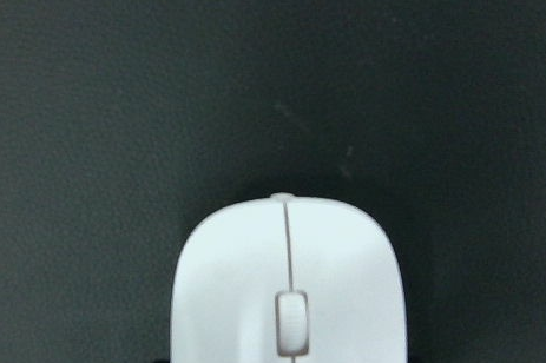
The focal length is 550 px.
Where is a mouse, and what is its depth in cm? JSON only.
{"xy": [288, 342], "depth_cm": 12.9}
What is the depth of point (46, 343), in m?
0.158
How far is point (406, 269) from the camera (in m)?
0.151
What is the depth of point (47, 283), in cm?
15.3
